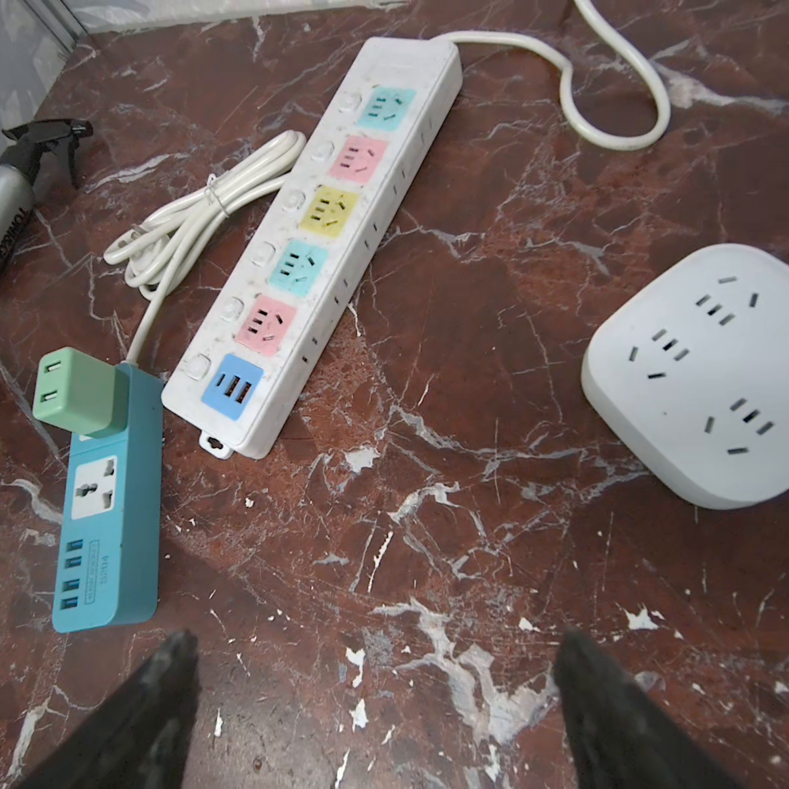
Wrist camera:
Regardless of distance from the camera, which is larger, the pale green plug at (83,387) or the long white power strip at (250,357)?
the long white power strip

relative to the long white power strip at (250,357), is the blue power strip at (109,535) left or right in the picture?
left

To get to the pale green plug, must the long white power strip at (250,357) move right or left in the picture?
left

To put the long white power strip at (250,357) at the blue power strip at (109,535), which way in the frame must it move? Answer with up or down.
down

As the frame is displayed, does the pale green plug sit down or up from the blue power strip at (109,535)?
up

